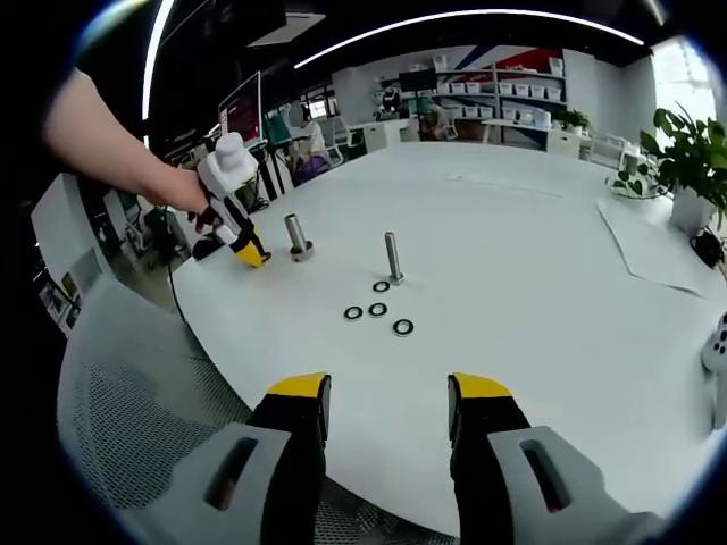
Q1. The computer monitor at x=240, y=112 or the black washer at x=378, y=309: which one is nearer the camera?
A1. the black washer

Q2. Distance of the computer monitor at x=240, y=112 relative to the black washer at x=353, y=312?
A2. 822mm

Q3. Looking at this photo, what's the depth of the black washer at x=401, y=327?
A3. 220mm

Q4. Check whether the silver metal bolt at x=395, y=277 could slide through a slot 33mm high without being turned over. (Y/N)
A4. N

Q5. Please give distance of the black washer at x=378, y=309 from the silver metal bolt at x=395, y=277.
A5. 44mm

